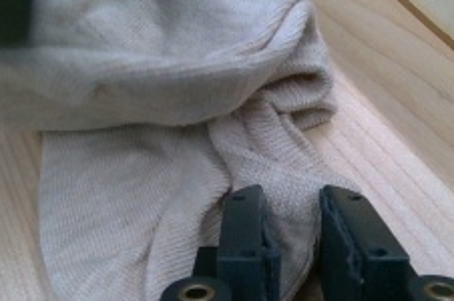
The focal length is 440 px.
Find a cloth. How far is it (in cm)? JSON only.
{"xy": [167, 77], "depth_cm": 9.6}
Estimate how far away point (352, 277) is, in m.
0.07
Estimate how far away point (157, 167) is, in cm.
11.2
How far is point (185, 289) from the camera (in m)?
0.06
